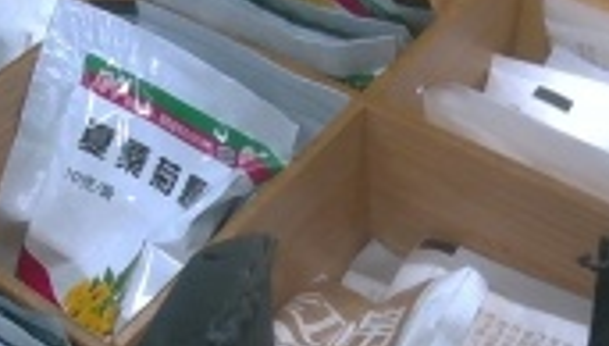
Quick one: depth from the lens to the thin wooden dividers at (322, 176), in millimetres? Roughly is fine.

152

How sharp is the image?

Blurry and low resolution

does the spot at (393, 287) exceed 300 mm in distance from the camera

No.

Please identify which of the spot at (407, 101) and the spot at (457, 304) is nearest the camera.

spot at (457, 304)

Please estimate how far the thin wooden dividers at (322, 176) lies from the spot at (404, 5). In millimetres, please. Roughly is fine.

47

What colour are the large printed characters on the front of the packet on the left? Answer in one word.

Black

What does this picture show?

It shows a wooden box split into compartments holding plastic packets with printed labels, with dark gripper fingers at the edges.

